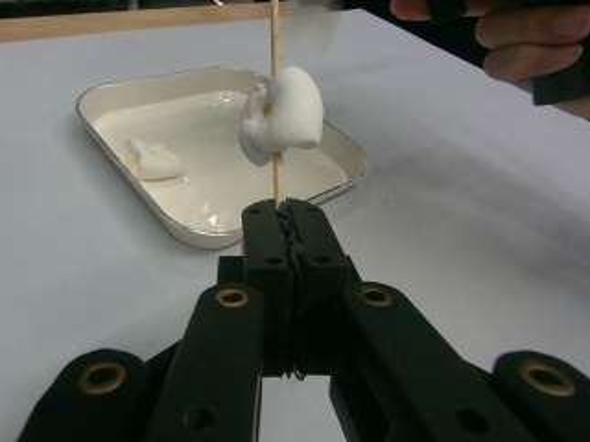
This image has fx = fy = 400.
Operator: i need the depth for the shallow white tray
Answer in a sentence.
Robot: The camera is 0.286 metres from the shallow white tray.
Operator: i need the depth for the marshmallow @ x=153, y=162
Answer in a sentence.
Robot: The camera is 0.220 metres from the marshmallow @ x=153, y=162.
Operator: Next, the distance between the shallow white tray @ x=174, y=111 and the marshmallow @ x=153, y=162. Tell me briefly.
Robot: About 0.080 metres apart.
